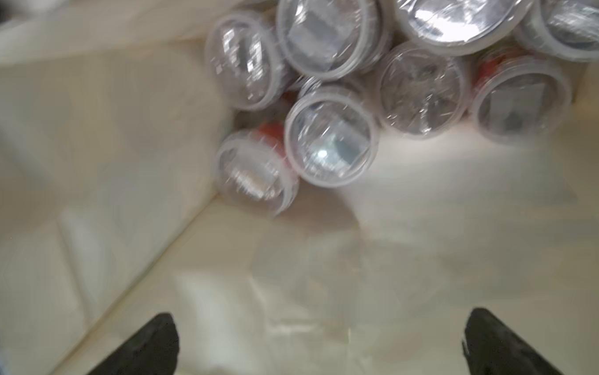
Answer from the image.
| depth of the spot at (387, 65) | 240 millimetres |
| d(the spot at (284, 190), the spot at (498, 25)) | 171 millimetres |
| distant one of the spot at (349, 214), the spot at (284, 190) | the spot at (349, 214) |
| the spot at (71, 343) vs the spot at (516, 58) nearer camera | the spot at (71, 343) |
